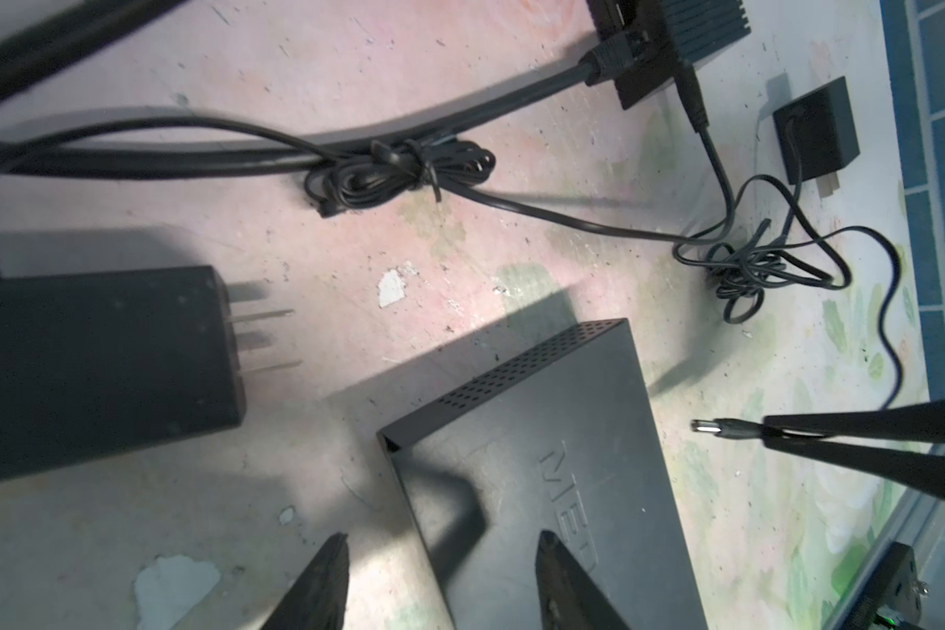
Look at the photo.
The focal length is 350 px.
Q1. If this photo were mirrored horizontally, on which side of the gripper would the small black adapter at (815, 130) appear, right or left?
A1. Left

Q2. If the black power adapter at (85, 370) and the small black adapter at (815, 130) traded places, would the black power adapter at (85, 370) end up to the left or right of the small black adapter at (815, 130)?
A2. Right

Q3. If the photo were flipped upside down, which of the black power adapter at (85, 370) or the small black adapter at (815, 130) would end up nearer the bottom edge?
A3. The small black adapter

Q4. In a top-to-bottom list of what's in the photo, would the black power adapter at (85, 370) be placed after the small black adapter at (815, 130)?
A4. Yes

